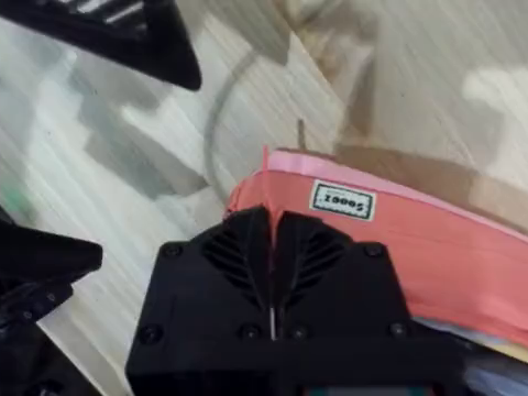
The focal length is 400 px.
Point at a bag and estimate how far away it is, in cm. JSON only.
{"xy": [463, 259], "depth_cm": 20.8}
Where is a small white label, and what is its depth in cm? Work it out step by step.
Pixel: (341, 200)
Endpoints: (313, 193), (372, 207)
Size in pixels = sqrt((372 - 313)**2 + (207 - 193)**2) = 61 px
True size ~ 3.4 cm
Depth = focal length * true size / size in pixels = 400 * 3.4 / 61 = 22.3 cm
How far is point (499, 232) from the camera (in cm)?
23.4
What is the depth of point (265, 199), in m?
0.233
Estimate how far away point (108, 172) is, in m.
0.310
